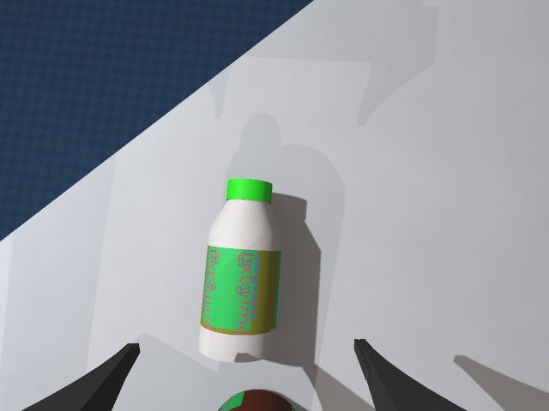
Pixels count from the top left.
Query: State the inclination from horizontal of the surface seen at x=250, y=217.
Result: 31 degrees
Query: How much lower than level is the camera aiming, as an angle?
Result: 84 degrees
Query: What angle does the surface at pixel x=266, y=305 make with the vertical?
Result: 42 degrees
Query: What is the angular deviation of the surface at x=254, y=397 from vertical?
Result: 0 degrees
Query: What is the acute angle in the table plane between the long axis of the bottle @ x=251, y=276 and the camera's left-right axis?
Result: 86 degrees
